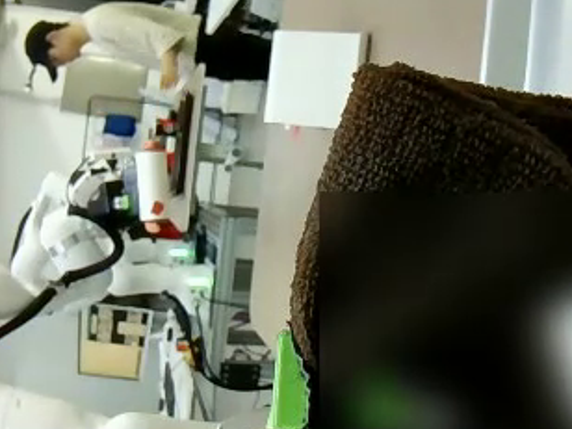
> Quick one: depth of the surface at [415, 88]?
about 0.121 m
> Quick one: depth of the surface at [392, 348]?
about 0.100 m
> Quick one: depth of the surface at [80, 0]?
about 5.354 m
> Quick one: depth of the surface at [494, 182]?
about 0.115 m
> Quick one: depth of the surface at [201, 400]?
about 2.540 m
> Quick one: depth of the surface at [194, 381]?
about 2.483 m
